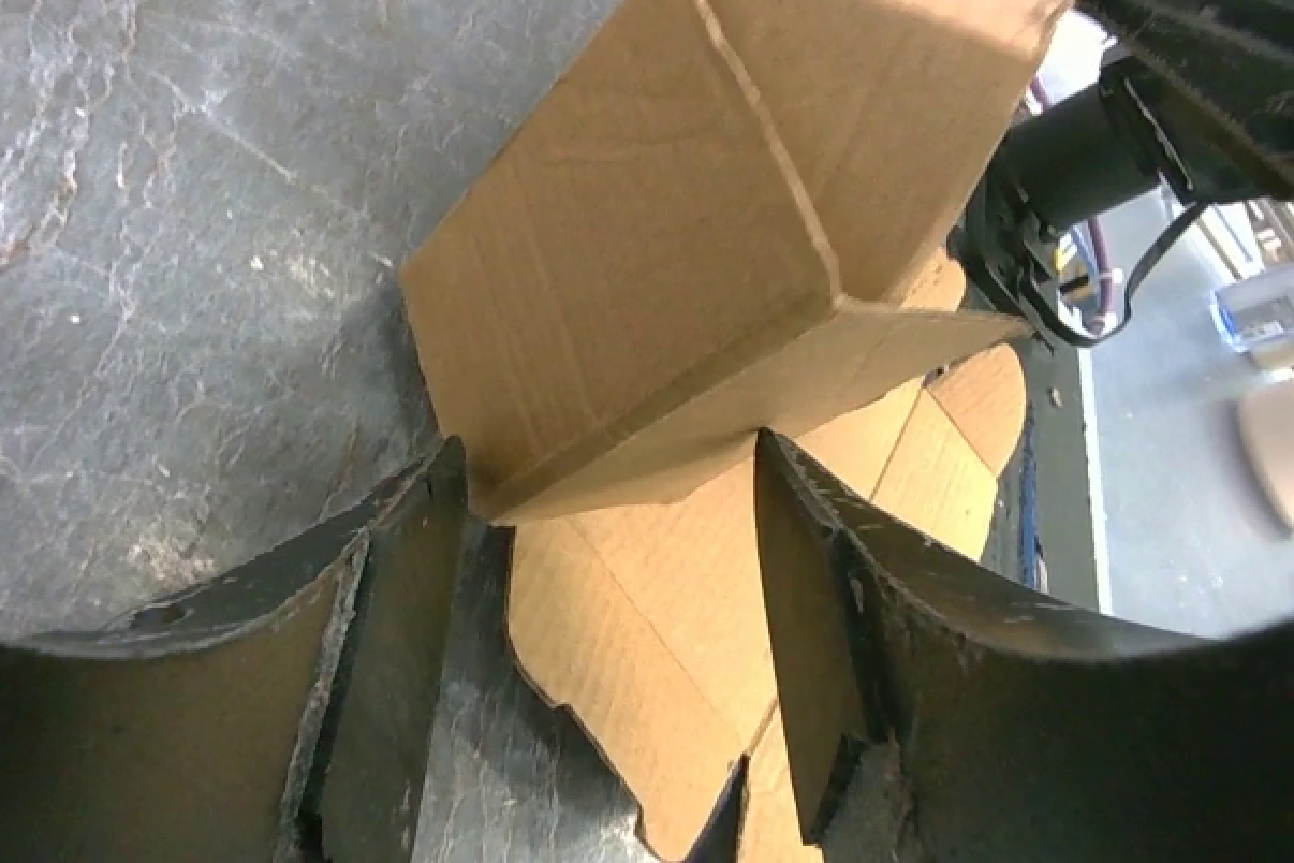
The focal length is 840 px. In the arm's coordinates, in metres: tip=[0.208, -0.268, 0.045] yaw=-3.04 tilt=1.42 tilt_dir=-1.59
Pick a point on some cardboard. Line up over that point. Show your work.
Cardboard: at (672, 273)
Where the gripper would land: (607, 459)
Gap right in the image ~ -0.018 m, ignoring height (the point only appears right of the landing spot because of the viewpoint)
Gap up in the image ~ 0.011 m
Image right, in the arm's axes = (cos(yaw), sin(yaw)) = (cos(-3.04), sin(-3.04)) = (-0.995, -0.101)
Image up, in the arm's axes = (-sin(yaw), cos(yaw)) = (0.101, -0.995)
Move = gap right * image right + gap up * image up = -0.018 * (-0.995, -0.101) + 0.011 * (0.101, -0.995) = (0.019, -0.009) m
New position = tip + move = (0.208, -0.268) + (0.019, -0.009) = (0.227, -0.277) m
Distance to move = sqrt(0.019**2 + (-0.009)**2) = 0.021 m
Lined up before moving (within 0.02 m)? 0.021 >= 0.02, so no
